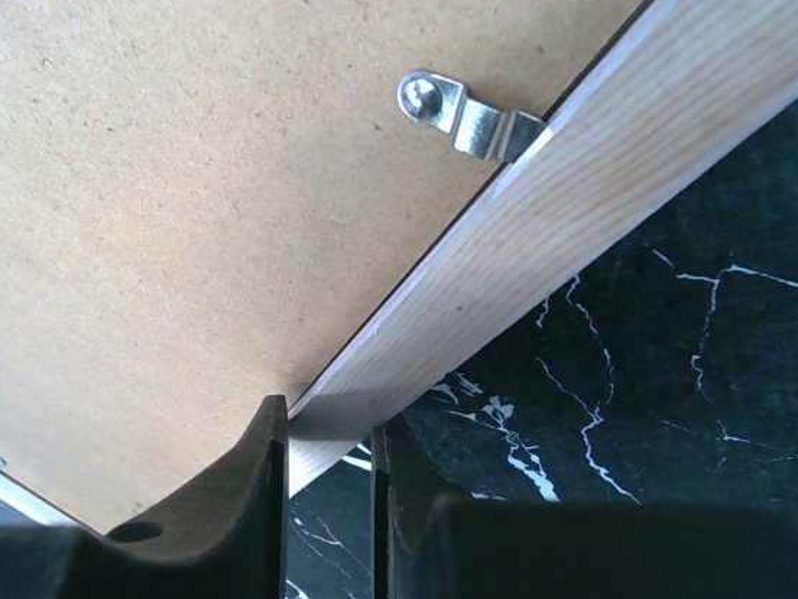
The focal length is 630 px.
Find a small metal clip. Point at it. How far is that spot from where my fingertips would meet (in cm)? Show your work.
Where the fingertips would meet: at (336, 418), depth ≈ 14.9 cm
Small metal clip: at (493, 135), depth ≈ 9.1 cm
Ahead = object depth − fingertip depth = 9.1 − 14.9 = -5.8 cm
Right of the fingertips ≈ 2.6 cm
Down from the fingertips ≈ -4.8 cm
Total distance = √(ahead² + right² + down²) = √((-5.8)² + 2.6² + (-4.8)²) = 8.0 cm
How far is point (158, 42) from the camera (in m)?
0.10
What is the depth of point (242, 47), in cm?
9.8
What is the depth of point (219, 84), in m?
0.10
